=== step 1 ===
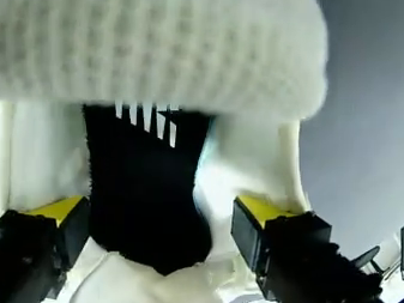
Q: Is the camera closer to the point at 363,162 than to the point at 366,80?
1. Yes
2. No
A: 2. No
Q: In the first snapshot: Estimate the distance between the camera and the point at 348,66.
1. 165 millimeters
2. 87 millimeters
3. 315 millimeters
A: 1. 165 millimeters
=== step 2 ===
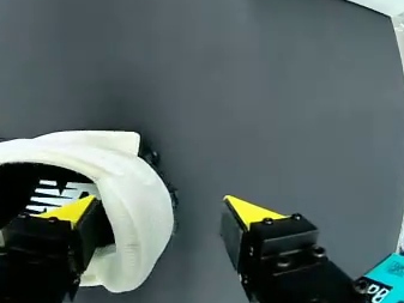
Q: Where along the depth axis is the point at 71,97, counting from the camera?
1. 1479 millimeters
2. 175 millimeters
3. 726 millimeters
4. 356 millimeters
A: 2. 175 millimeters
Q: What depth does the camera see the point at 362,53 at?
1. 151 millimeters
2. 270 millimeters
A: 2. 270 millimeters
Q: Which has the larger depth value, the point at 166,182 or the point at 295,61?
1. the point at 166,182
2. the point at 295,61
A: 2. the point at 295,61
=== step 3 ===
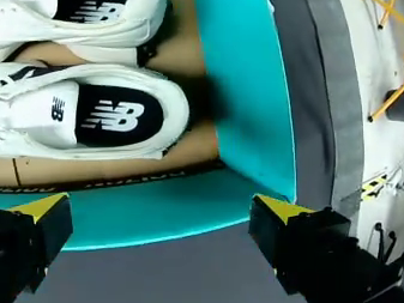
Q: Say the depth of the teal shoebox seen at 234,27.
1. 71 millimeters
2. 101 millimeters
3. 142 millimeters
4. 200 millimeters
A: 4. 200 millimeters
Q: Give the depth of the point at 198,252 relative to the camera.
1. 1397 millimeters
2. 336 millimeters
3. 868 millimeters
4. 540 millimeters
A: 2. 336 millimeters
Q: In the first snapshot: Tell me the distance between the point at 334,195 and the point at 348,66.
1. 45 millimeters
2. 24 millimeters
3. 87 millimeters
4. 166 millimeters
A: 4. 166 millimeters
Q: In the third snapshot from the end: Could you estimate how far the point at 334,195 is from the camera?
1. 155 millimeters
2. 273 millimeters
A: 2. 273 millimeters
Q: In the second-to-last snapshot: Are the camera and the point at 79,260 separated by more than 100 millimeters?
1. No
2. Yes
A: 1. No
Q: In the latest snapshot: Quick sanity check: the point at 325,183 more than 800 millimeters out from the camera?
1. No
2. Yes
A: 1. No
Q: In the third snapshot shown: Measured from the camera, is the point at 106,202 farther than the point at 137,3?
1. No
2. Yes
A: 2. Yes
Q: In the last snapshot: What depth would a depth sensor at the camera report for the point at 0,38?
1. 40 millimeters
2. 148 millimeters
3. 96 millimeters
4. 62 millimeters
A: 2. 148 millimeters
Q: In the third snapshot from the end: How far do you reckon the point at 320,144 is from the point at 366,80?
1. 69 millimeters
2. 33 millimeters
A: 1. 69 millimeters
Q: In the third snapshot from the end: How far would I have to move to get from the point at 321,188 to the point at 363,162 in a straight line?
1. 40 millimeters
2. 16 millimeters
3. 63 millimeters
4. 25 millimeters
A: 3. 63 millimeters
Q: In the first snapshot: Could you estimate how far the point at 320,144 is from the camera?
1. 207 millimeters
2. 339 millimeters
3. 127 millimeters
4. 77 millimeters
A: 1. 207 millimeters
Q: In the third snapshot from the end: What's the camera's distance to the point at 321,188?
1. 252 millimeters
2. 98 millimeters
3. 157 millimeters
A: 1. 252 millimeters
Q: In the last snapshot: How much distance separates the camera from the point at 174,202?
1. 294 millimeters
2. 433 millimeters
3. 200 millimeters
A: 3. 200 millimeters
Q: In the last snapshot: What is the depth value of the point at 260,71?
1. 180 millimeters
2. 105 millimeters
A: 1. 180 millimeters
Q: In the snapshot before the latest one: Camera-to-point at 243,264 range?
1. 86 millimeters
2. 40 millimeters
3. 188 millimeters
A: 1. 86 millimeters
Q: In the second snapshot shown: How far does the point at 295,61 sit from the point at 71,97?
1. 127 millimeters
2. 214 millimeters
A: 2. 214 millimeters
